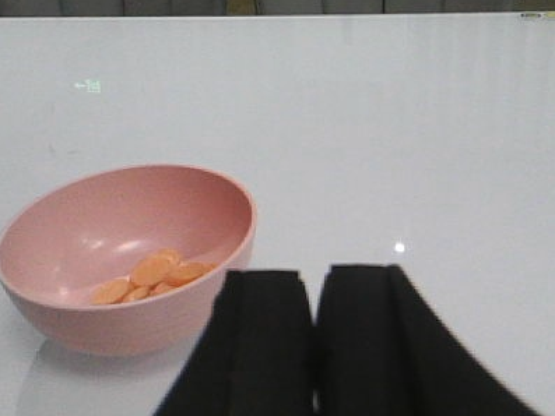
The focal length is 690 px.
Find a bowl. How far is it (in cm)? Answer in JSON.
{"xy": [80, 238], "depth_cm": 40.8}
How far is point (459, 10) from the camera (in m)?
1.189
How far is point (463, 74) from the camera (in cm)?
69.5
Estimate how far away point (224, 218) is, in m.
0.413
